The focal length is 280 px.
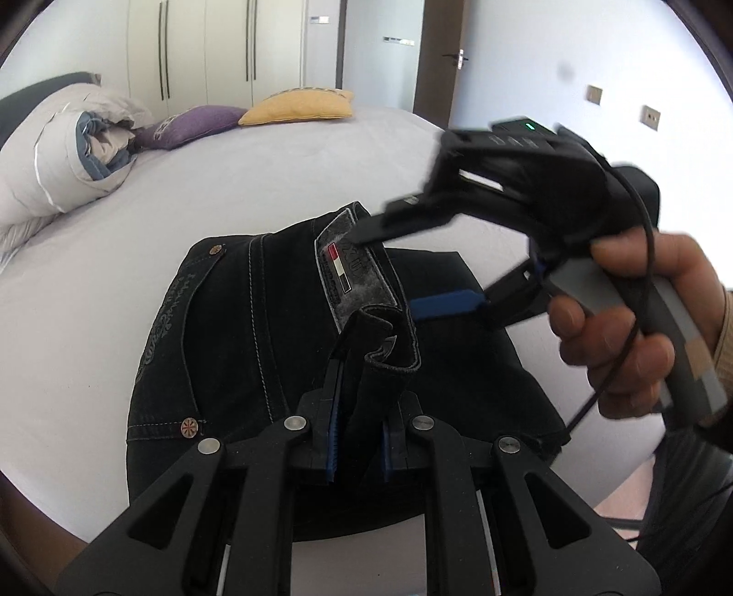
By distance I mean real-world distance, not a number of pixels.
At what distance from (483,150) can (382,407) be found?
0.103 metres

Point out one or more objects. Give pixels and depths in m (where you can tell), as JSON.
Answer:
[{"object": "white bed", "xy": [229, 184], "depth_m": 0.491}, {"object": "purple cushion", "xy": [193, 124], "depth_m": 0.727}, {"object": "rolled white duvet", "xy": [64, 156]}, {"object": "grey waist label", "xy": [353, 275]}, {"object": "brown door", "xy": [435, 55]}, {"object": "yellow cushion", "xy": [298, 108], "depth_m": 0.829}]

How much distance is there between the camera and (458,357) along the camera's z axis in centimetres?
19.8

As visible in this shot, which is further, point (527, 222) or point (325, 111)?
point (325, 111)

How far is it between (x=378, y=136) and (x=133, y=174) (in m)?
0.742

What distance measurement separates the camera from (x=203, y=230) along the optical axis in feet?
1.235

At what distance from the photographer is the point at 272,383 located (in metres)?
0.172

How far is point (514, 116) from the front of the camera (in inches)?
51.05

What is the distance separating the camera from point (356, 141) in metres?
0.685

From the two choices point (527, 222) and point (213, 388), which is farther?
point (213, 388)

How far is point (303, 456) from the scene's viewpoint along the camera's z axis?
0.068 meters

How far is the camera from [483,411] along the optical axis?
16.7 cm

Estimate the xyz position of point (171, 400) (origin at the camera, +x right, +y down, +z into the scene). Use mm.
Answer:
(-134, 71, 160)

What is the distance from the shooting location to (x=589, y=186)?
0.092 meters

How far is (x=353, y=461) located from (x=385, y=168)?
22.85 inches

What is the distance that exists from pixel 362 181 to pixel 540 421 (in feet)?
1.579

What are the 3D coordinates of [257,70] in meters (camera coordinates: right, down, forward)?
(-0.768, -1.703, 1.513)

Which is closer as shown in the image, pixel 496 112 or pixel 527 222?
pixel 527 222
